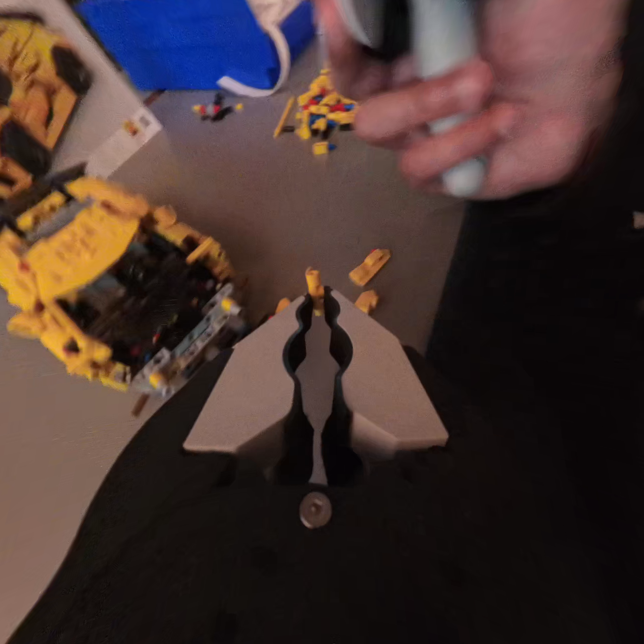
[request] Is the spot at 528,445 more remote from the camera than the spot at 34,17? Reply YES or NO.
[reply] NO
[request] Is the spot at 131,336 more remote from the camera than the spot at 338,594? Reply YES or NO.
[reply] YES
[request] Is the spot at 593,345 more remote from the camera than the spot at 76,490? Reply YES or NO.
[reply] NO
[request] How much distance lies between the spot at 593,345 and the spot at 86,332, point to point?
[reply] 296 millimetres
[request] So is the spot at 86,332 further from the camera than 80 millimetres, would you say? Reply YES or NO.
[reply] YES
